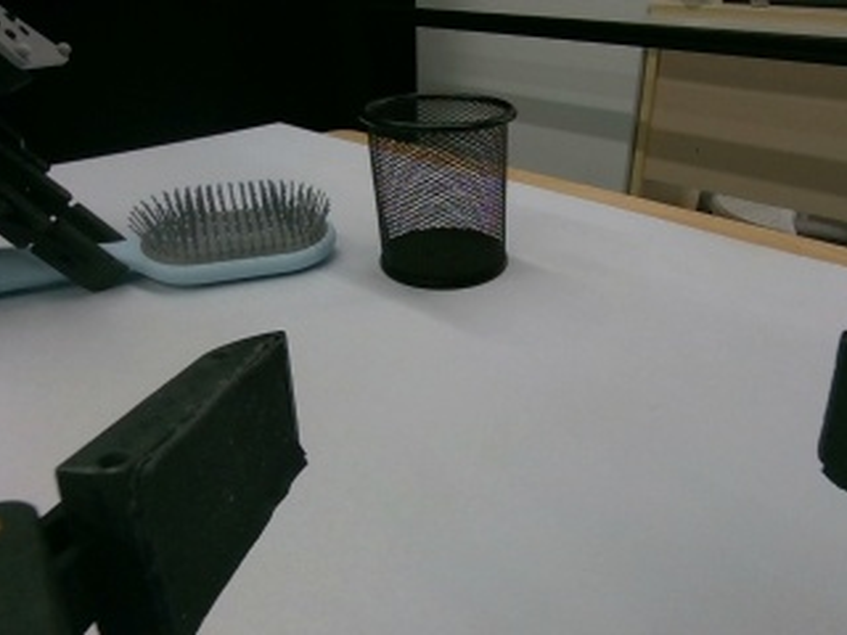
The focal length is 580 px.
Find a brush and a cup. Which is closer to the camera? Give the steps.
Brush: pixel (244, 231), depth ~ 35.5 cm
Cup: pixel (435, 133), depth ~ 29.7 cm
Comparison: 29.7 < 35.5
Closer to the camera: cup
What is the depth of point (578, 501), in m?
0.208
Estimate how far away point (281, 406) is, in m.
0.085
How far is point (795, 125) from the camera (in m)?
1.302
